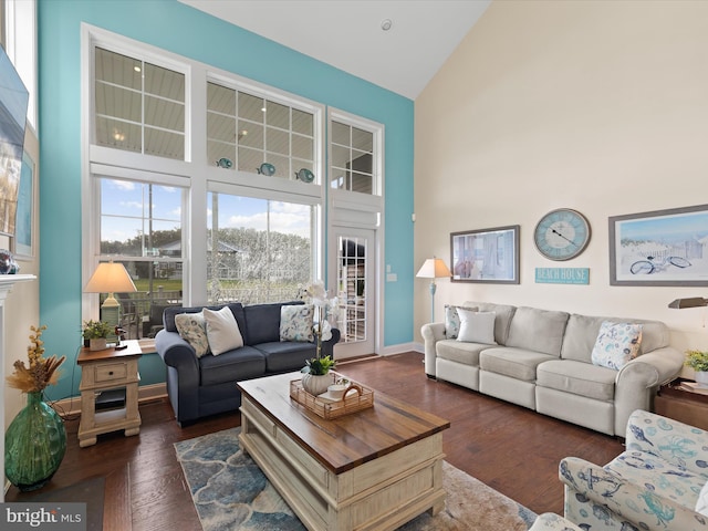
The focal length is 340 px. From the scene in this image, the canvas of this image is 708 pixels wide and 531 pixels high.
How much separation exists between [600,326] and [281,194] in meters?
3.91

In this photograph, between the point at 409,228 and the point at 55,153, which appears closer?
the point at 55,153

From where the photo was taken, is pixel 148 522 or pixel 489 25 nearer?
pixel 148 522

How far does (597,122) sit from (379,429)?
3.91m

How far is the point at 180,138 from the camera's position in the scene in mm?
3883

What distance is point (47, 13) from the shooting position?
308cm

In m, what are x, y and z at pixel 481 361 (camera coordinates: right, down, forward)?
(1.36, 1.02, 3.63)

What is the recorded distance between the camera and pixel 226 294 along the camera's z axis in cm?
418

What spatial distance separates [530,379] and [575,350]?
2.14 feet

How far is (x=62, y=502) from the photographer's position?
193 centimetres

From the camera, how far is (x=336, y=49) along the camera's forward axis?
4711 millimetres

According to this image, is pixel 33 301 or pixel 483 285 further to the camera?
pixel 483 285

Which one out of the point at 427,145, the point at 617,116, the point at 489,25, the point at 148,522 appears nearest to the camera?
the point at 148,522

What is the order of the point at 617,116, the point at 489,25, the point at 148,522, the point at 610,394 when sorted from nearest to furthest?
1. the point at 148,522
2. the point at 610,394
3. the point at 617,116
4. the point at 489,25

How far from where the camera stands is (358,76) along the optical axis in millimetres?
5203

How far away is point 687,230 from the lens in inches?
120

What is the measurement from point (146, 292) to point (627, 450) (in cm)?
417

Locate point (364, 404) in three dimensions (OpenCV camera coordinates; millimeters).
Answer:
(63, 837, 2059)

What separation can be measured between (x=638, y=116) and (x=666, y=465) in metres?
3.27

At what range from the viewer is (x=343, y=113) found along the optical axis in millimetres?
5059

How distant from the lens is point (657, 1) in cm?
325

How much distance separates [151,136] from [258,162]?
120cm

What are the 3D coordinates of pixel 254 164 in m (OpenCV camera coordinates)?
(-1.28, -1.30, 4.40)
